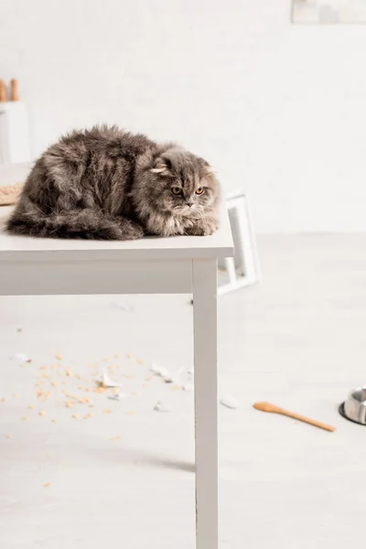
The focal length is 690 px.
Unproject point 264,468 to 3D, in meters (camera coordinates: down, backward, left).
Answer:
(0.52, -1.83, -0.22)

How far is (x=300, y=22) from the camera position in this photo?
3.82m

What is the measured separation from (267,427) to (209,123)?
239cm

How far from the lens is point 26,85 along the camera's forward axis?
3.95 m

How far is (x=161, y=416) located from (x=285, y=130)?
2.40 meters

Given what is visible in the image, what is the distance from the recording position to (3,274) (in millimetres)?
1324

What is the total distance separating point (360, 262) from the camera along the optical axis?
3537 mm

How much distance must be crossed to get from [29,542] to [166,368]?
907 millimetres

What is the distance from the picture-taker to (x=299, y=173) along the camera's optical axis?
13.3 ft

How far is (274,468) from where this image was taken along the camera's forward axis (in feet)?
6.01

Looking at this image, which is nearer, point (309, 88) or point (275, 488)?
point (275, 488)

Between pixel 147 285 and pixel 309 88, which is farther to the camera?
pixel 309 88

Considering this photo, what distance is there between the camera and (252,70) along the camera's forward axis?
3908 millimetres

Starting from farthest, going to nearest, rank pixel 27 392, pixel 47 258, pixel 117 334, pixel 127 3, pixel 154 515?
1. pixel 127 3
2. pixel 117 334
3. pixel 27 392
4. pixel 154 515
5. pixel 47 258

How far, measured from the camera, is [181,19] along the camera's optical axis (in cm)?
383

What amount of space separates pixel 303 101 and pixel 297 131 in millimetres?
173

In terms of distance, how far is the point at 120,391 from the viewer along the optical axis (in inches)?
87.8

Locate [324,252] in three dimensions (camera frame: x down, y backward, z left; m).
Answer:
(-0.12, -3.71, -0.77)

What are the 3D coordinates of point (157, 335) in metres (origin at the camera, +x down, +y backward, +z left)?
(0.24, -2.66, 0.10)

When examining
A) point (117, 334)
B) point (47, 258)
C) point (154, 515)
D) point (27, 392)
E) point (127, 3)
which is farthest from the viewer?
point (127, 3)

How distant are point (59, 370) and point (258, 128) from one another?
2.19 meters

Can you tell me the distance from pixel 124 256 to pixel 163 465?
2.58 feet

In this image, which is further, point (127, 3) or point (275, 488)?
point (127, 3)
